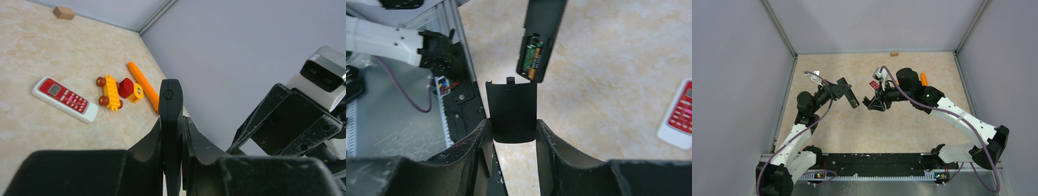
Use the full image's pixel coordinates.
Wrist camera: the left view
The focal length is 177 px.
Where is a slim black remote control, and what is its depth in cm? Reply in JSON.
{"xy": [170, 118], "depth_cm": 10.2}
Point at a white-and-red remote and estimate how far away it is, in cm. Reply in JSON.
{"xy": [65, 99], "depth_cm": 38.1}
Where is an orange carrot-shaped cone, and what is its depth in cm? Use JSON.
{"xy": [146, 84], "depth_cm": 64.4}
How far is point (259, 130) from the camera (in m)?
0.266
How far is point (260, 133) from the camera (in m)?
0.266
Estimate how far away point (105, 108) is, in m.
0.473
